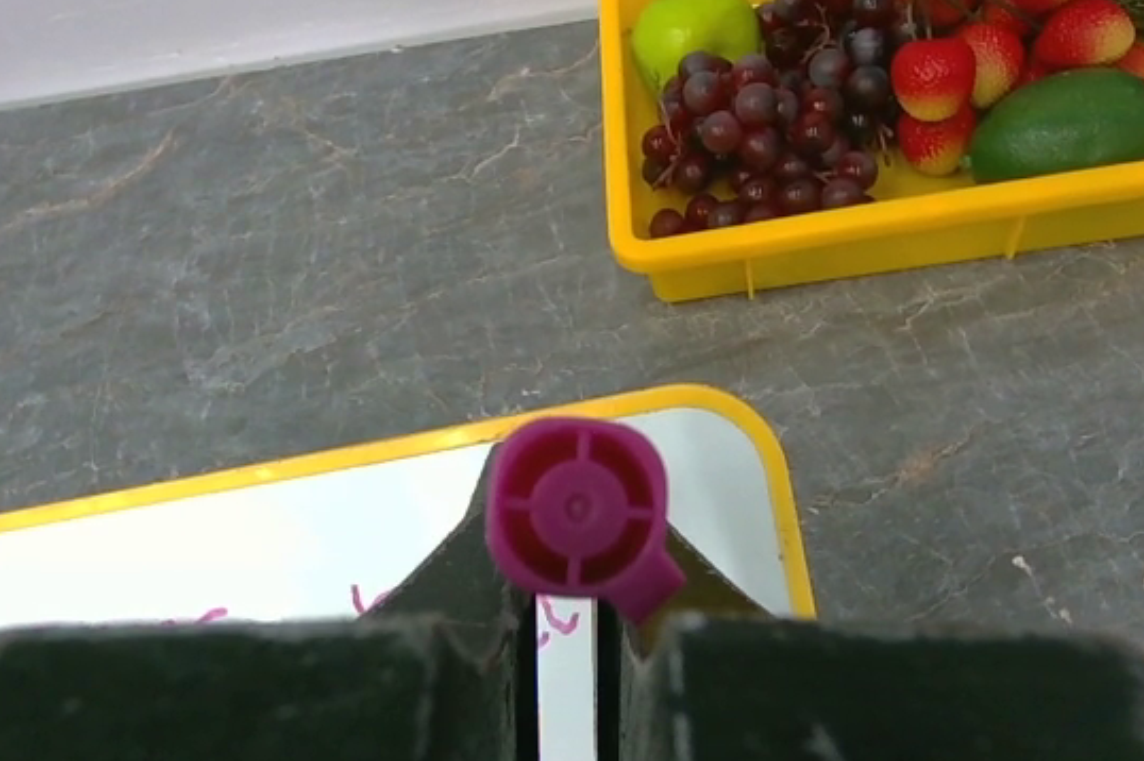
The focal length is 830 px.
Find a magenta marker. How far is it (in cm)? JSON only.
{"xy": [577, 526], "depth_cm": 7.0}
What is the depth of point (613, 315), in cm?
44.7
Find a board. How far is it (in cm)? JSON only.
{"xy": [298, 536], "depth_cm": 23.3}
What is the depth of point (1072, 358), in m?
0.376
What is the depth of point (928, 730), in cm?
3.7
